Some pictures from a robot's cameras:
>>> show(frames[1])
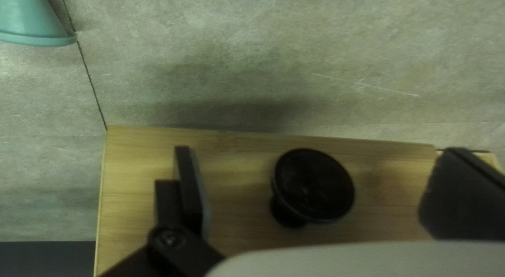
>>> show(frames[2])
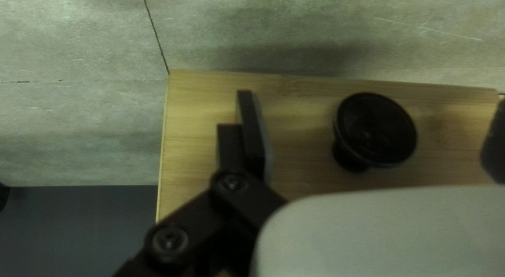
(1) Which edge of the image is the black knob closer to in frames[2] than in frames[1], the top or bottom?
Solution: top
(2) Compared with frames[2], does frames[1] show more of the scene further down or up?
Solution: up
